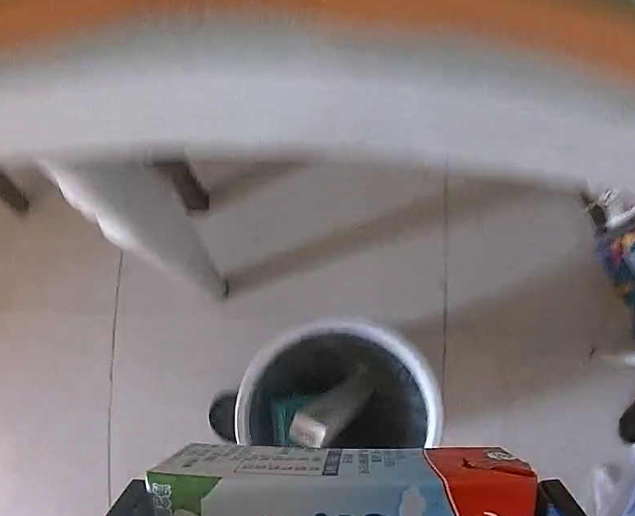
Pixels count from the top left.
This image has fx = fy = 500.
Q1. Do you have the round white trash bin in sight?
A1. Yes

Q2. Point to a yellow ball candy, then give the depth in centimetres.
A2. No yellow ball candy in view, so I can't say.

